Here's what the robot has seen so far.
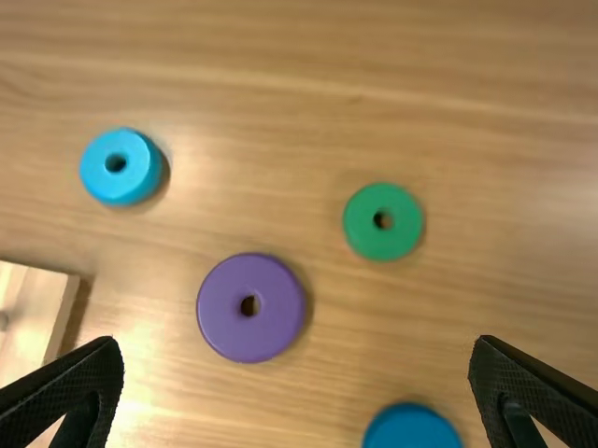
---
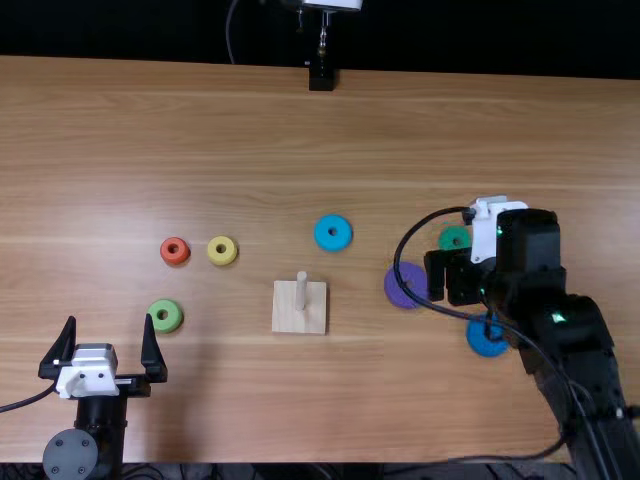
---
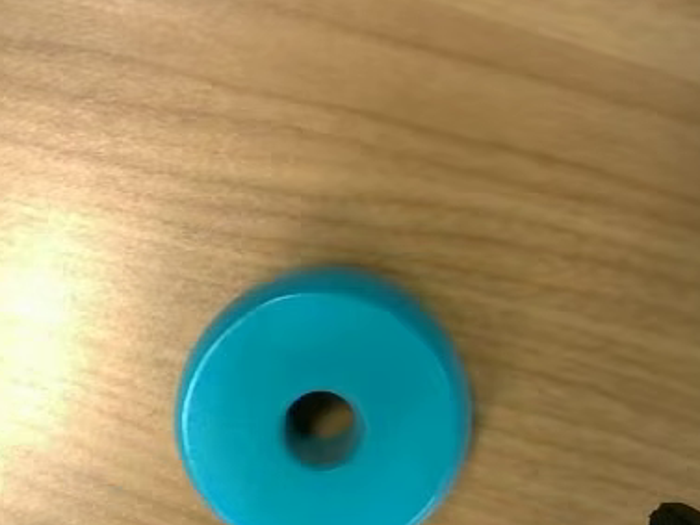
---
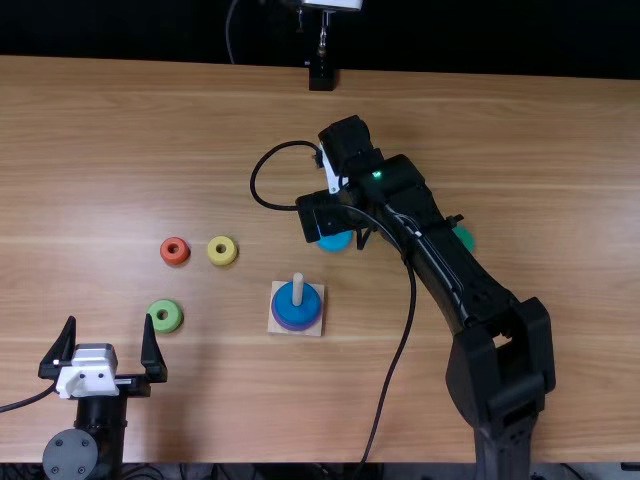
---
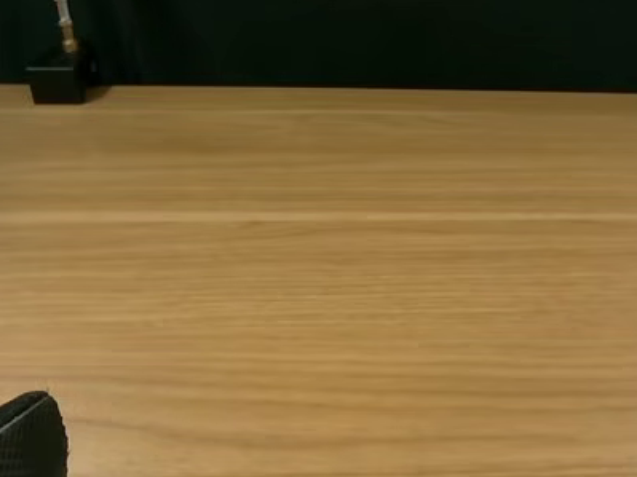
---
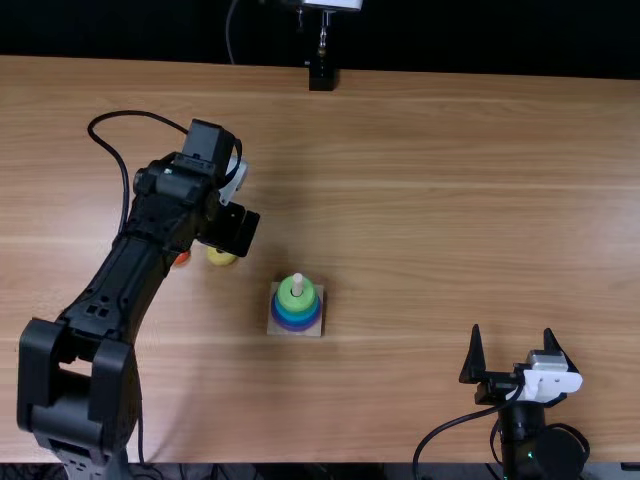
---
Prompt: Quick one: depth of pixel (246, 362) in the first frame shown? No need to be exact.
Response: Close to 25 cm.

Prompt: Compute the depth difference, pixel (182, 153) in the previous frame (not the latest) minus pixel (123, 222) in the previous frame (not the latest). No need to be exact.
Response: It's 8 cm farther away.

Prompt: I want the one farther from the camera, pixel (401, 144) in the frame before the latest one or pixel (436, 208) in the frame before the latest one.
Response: Pixel (401, 144) in the frame before the latest one is the farther one.

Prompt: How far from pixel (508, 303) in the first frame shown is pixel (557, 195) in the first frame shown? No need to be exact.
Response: It comes to 10 cm.

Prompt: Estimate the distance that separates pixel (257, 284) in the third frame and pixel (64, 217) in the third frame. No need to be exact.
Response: 5 cm or so.

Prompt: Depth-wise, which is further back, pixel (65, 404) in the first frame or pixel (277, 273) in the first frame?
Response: Pixel (277, 273) in the first frame, it's more distant.

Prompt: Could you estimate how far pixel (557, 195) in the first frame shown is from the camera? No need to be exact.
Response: The camera is 28 cm from pixel (557, 195) in the first frame shown.

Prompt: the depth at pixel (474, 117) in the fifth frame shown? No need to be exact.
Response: The depth is 56 cm.

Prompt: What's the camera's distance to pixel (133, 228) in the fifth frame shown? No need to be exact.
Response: 41 cm from the camera.

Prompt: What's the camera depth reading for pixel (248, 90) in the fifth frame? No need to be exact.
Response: About 60 cm from the camera.

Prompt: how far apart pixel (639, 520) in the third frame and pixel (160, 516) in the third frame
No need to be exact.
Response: Around 11 cm, point to point.

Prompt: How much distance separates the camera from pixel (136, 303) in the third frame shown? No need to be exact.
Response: I'd estimate 16 cm.

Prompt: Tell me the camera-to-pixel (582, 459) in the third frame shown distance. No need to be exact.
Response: Pixel (582, 459) in the third frame shown sits about 17 cm away.

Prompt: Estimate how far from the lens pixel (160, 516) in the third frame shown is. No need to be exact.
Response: I'd say 17 cm.

